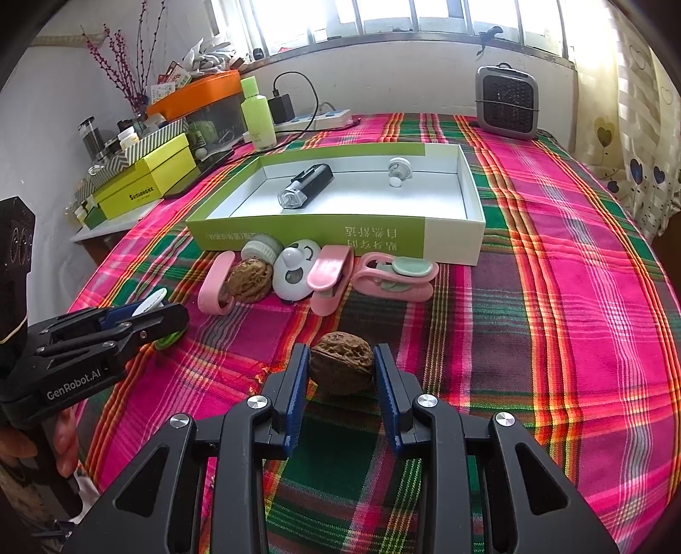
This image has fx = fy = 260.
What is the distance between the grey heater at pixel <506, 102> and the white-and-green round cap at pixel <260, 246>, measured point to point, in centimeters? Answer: 45.9 cm
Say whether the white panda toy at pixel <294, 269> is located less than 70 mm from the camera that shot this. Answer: no
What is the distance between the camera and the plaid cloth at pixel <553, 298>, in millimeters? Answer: 128 mm
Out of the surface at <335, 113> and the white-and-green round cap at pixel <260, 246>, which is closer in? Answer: the white-and-green round cap at pixel <260, 246>
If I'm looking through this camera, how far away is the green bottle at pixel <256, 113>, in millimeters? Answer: 392 mm
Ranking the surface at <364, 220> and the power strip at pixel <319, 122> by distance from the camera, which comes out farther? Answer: the power strip at pixel <319, 122>
